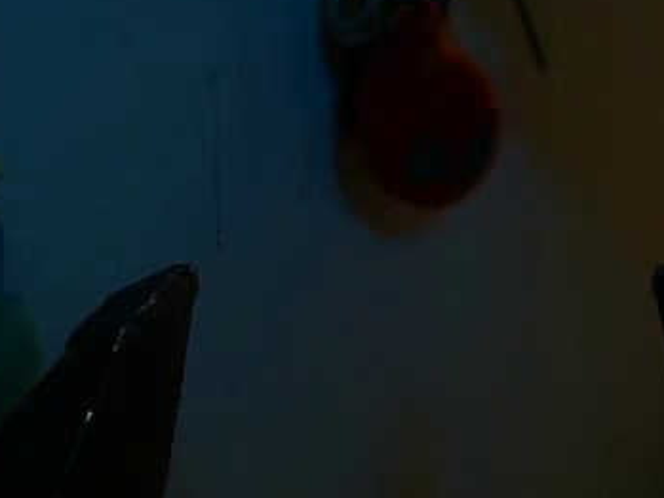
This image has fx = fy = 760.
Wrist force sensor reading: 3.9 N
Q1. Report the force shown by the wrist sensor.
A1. The wrist sensor reads a force of 3.9 N.

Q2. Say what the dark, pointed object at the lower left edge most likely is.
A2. It is most likely a finger of the gripper.

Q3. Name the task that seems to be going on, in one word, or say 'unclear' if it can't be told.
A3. Unclear

Q4. Roughly how far is the spot at <419, 116> from the spot at pixel <301, 230> in the actual scene? Roughly is fine.
A4. Looks like 4 centimetres.

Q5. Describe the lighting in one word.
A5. Dim

Q6. Now find how far the spot at pixel <440, 2> is from the spot at pixel <345, 56>. Roughly is fine.
A6. I get 3 centimetres.

